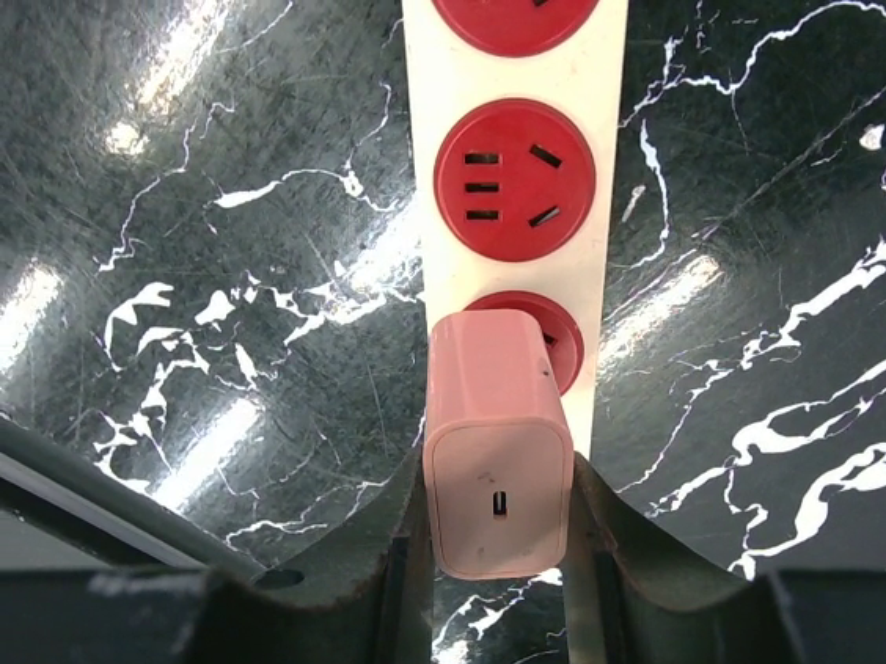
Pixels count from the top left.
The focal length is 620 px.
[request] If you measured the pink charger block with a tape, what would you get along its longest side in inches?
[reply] 2.3 inches.
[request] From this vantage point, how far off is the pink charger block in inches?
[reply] 4.4 inches.
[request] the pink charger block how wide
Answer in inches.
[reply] 1.1 inches.
